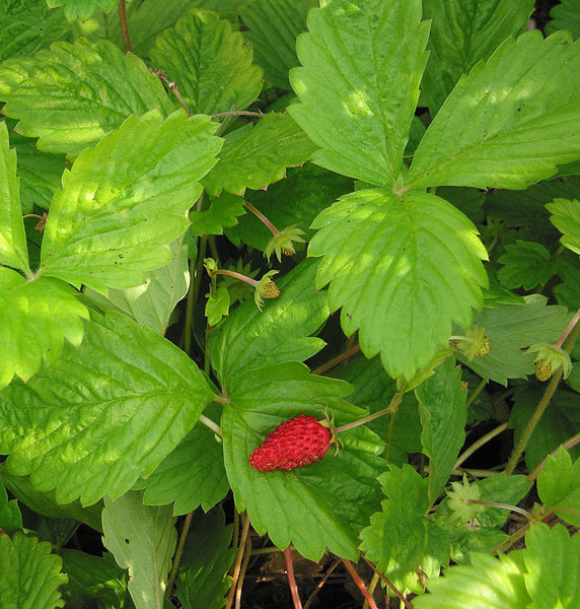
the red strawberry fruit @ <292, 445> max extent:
0.018 m
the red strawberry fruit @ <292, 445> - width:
0.010 m
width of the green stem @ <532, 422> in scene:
0.002 m
